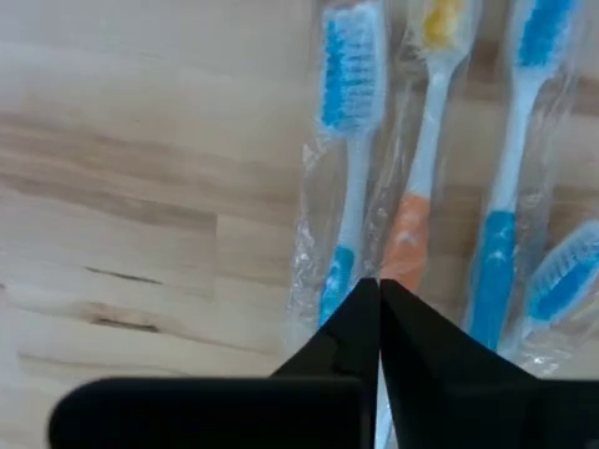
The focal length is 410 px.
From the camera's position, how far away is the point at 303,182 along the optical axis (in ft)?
0.411

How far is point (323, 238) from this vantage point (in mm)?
129

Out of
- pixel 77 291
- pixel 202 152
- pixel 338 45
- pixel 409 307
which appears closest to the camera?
pixel 409 307

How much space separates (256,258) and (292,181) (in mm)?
30

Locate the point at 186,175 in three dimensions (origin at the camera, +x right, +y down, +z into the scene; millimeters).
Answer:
(-36, -16, 134)

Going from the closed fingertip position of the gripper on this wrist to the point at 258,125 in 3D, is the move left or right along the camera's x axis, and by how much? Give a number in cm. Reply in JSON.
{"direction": "left", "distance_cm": 3.3}

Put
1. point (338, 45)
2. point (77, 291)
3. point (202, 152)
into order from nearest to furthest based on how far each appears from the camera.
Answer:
point (338, 45) → point (202, 152) → point (77, 291)

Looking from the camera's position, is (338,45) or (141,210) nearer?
(338,45)

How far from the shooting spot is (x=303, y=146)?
122mm

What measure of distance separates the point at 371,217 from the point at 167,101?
2.82 inches

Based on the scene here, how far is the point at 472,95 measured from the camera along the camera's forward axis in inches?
4.14

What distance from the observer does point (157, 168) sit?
5.36 inches

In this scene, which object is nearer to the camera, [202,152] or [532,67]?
[532,67]

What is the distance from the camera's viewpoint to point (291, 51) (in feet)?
0.373

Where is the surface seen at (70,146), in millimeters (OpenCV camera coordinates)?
(-75, -26, 141)

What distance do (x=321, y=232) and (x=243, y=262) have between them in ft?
0.098

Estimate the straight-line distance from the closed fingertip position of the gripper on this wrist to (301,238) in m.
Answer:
0.035

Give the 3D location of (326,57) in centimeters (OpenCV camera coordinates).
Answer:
(0.7, -4.4, 10.8)

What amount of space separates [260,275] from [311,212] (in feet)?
0.097

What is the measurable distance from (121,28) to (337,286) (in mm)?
101

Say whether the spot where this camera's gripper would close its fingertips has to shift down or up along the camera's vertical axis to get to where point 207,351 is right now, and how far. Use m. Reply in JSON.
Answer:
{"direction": "down", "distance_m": 0.029}

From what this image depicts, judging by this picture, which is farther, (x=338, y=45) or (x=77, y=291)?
(x=77, y=291)

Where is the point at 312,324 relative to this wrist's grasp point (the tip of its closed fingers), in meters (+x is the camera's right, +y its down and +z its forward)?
(-0.017, 0.016, 0.034)

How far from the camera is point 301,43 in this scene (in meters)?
0.112

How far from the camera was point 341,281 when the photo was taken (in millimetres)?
127

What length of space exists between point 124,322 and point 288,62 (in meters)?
0.115

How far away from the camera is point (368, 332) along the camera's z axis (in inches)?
2.83
